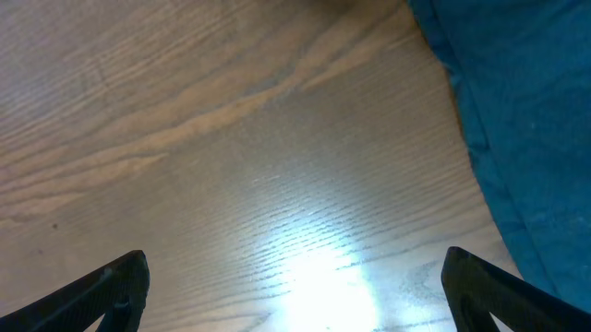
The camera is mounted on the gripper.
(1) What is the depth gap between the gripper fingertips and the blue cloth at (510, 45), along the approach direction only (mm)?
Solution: 159
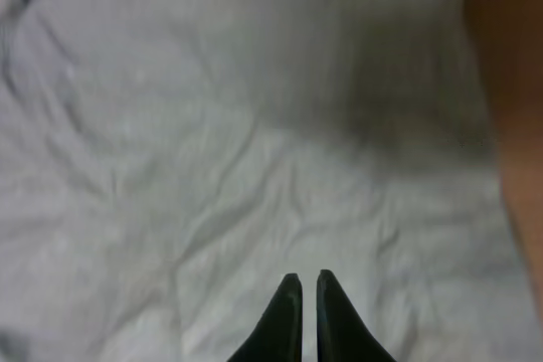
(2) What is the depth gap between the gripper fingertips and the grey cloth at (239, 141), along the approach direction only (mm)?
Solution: 115
